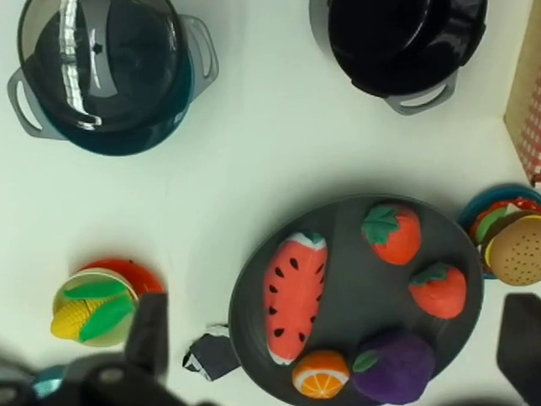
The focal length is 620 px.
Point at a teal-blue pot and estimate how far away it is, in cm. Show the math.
Position in the image: (130, 139)
Endpoints: (24, 6), (178, 125)
Size in pixels = √((178 − 24)² + (125 − 6)²) = 195 px
True size ≈ 12.9 cm
Depth = focal length × true size / size in pixels = 620 × 12.9 / 195 = 41.0 cm
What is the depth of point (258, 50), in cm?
51.0
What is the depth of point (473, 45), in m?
0.44
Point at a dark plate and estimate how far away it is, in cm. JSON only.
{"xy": [252, 309], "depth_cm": 60.5}
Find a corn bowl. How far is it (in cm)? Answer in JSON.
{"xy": [86, 308], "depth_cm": 55.3}
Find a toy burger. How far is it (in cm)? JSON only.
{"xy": [523, 250], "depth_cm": 54.7}
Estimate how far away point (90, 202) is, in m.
0.56
